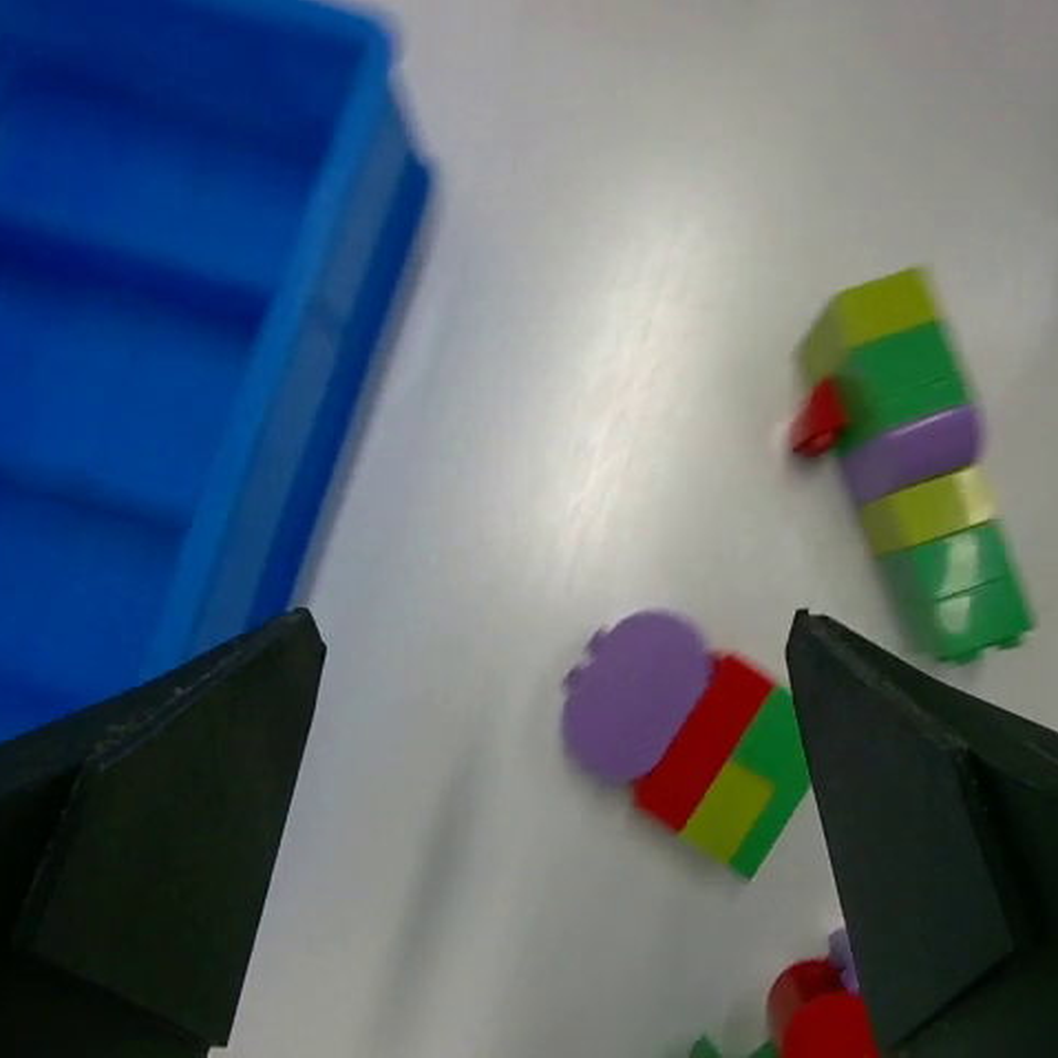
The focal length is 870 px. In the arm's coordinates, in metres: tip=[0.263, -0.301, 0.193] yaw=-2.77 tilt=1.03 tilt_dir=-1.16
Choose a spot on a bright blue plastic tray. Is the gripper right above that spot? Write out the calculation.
Bright blue plastic tray: pixel (151, 202)
Where the gripper would land: (597, 651)
Offset right in the image ≈ -0.183 m
Offset up in the image ≈ 0.185 m
Image right, in the arm's axes = (cos(yaw), sin(yaw)) = (cos(-2.77), sin(-2.77)) = (-0.932, -0.363)
Image up, in the arm's axes = (-sin(yaw), cos(yaw)) = (0.363, -0.932)
Move = offset right × image right + offset up × image up = -0.183 × (-0.932, -0.363) + 0.185 × (0.363, -0.932) = (0.238, -0.106) m
Goal = tip + move = (0.263, -0.301) + (0.238, -0.106) = (0.501, -0.407) m
Length of the move = √(0.238² + (-0.106)²) = 0.261 m
Lined up (within 0.02 m)? 0.261 ≥ 0.02, so no
